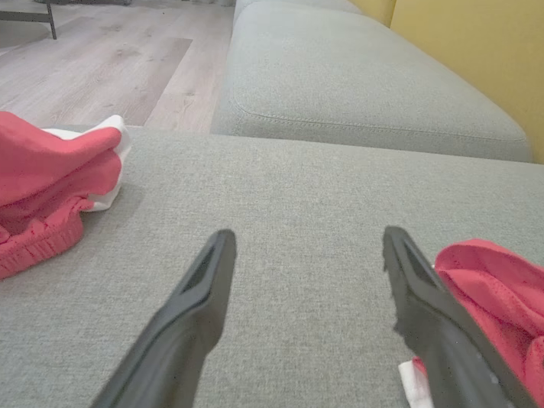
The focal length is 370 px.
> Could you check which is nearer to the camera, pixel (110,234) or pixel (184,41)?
pixel (110,234)
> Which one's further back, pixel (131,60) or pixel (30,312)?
pixel (131,60)
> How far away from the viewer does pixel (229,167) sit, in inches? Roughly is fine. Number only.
14
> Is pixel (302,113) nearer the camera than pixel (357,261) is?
no
